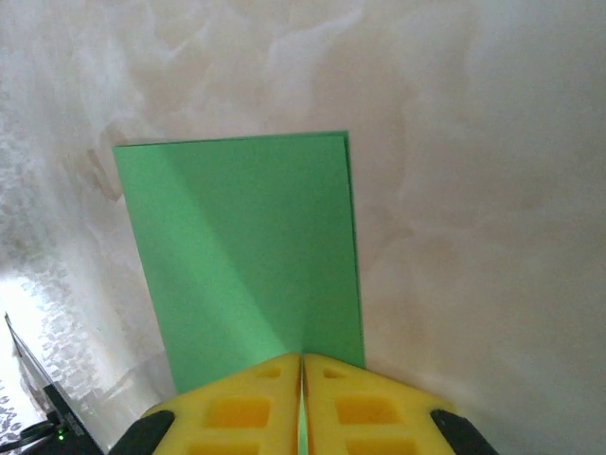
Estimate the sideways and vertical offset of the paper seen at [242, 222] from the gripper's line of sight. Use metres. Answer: 0.015 m left, then 0.034 m up
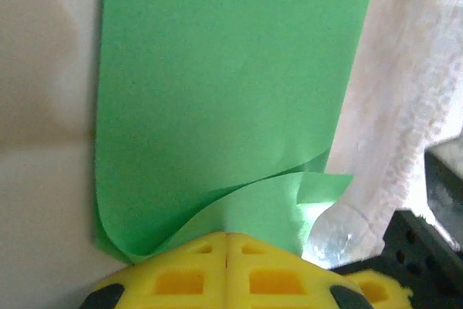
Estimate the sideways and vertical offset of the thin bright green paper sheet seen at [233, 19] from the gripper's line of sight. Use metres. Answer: 0.001 m right, then 0.061 m up
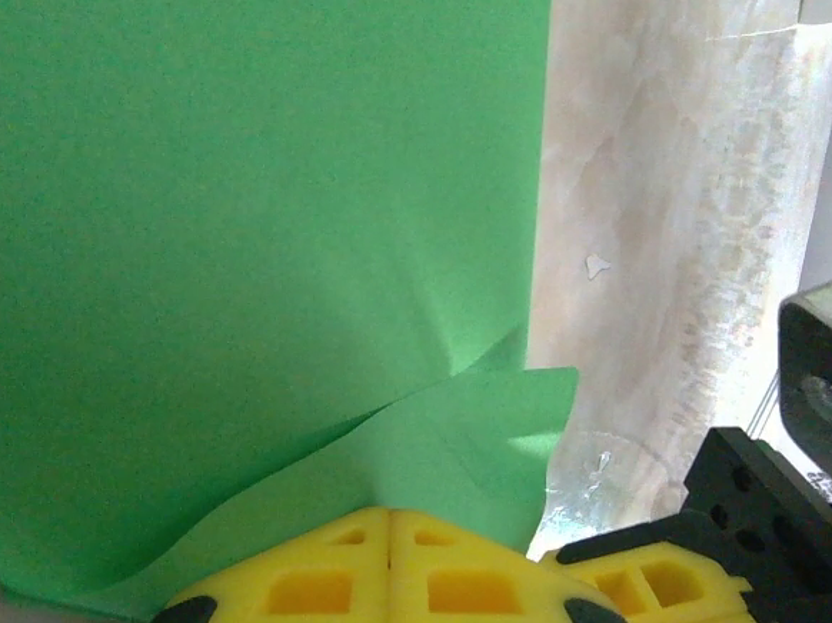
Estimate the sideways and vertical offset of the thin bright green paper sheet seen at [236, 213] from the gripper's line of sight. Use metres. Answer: 0.017 m left, then 0.056 m up
